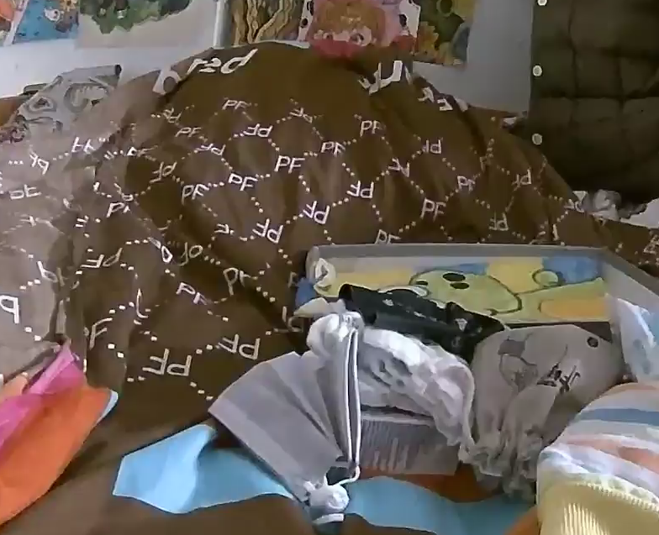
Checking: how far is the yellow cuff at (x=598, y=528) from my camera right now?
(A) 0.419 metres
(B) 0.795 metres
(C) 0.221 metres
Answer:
C
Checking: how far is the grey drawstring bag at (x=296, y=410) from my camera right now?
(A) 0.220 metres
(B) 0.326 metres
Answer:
B
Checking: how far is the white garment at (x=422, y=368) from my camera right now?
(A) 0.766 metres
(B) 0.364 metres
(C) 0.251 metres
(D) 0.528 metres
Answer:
B
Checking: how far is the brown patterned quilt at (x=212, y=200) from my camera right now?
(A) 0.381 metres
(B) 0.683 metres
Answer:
B
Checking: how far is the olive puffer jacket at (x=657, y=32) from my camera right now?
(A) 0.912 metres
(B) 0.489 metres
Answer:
A
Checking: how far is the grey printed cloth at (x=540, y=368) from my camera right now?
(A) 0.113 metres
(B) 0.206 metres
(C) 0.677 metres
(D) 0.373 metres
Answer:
D
